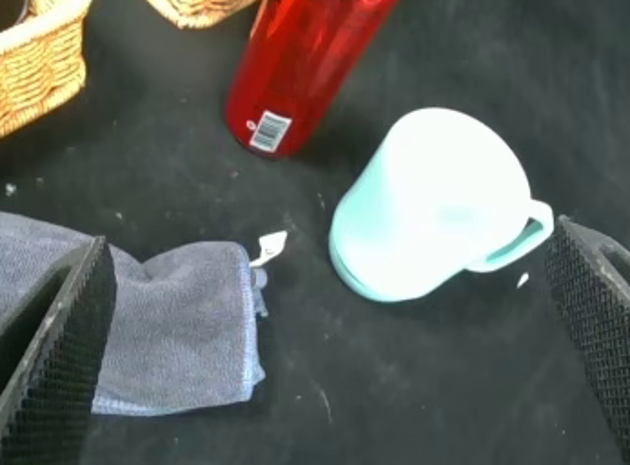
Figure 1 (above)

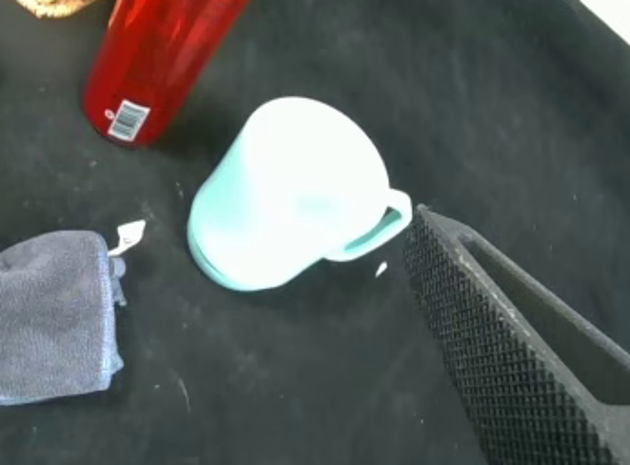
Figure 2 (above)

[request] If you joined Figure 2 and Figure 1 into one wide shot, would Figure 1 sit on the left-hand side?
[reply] yes
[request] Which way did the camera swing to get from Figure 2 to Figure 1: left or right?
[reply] left
